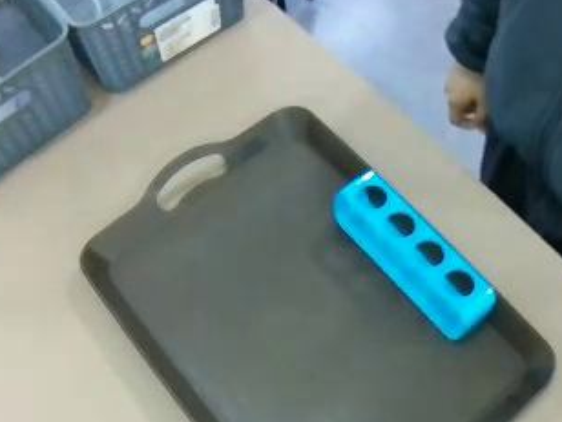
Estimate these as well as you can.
What's the distance to the blue rack at 411,258 from the camera position, in centimetres? Reply in plain English.
Answer:
The distance from the camera to the blue rack at 411,258 is 57.7 centimetres.
Give me the depth of the black tray at 272,393. (in centimetres) Reply in plain English.
Answer:
The z-distance from the camera to the black tray at 272,393 is 58.8 centimetres.
Compute the real length of the blue rack at 411,258. (in centimetres) Reply in plain English.
Answer:
The true length of the blue rack at 411,258, not its pixel size, is 17.6 centimetres.
